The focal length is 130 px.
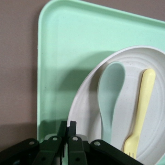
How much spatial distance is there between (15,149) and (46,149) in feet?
0.081

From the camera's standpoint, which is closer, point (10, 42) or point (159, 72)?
point (10, 42)

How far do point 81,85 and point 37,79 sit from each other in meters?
0.054

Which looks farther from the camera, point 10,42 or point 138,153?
point 138,153

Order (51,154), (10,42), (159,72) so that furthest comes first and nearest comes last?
(159,72) > (10,42) > (51,154)

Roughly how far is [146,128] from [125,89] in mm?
81

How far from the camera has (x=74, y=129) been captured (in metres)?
0.140

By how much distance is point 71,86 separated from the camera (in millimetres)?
175

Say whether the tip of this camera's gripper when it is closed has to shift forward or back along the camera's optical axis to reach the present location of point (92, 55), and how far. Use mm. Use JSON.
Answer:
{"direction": "forward", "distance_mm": 21}

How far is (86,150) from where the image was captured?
4.28 inches

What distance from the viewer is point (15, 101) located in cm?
14.9

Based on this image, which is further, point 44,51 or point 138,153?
point 138,153

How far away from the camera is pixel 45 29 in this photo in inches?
6.13

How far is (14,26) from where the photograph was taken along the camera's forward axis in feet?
0.472

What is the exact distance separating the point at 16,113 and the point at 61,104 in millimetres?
54

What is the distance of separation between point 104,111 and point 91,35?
103 mm

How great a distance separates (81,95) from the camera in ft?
0.541

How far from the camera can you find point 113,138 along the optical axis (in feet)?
0.647

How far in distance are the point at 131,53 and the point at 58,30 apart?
97 mm

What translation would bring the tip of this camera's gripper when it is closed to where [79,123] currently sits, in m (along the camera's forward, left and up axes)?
(0.007, -0.014, 0.011)

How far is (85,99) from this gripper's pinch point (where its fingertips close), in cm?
4.8

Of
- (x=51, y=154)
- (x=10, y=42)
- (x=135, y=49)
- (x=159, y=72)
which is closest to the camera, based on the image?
(x=51, y=154)

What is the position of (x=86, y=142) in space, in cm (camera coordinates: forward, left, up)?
(12.0, -0.4, -5.5)

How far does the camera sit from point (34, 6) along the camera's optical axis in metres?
0.151

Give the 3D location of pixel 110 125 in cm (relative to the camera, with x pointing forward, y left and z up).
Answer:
(17.6, -3.6, -5.7)

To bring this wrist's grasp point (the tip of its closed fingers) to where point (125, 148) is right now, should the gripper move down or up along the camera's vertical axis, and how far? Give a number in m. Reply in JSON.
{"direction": "down", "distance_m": 0.036}

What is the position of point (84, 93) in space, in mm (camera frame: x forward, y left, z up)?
(167, -2, -14)
